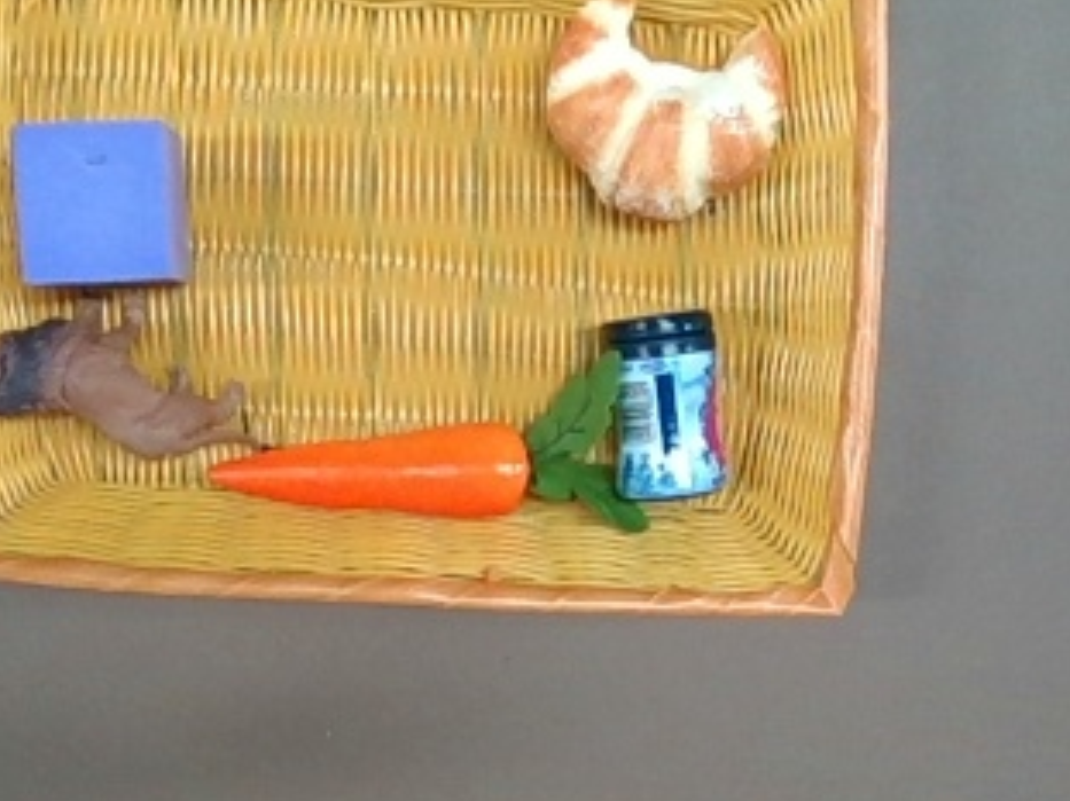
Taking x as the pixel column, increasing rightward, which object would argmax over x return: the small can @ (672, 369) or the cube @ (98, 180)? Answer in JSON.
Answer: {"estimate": "the small can"}
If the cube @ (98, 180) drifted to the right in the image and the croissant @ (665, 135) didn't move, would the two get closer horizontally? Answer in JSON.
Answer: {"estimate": "yes"}
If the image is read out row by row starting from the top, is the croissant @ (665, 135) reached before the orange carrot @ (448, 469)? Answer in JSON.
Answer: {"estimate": "yes"}
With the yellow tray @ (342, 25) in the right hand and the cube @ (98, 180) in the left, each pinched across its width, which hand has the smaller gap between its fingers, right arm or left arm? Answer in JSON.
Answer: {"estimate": "left arm"}
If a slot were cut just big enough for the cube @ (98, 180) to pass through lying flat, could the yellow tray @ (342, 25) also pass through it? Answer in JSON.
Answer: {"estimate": "no"}
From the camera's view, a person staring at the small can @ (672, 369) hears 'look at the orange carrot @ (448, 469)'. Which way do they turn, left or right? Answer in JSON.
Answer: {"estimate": "left"}
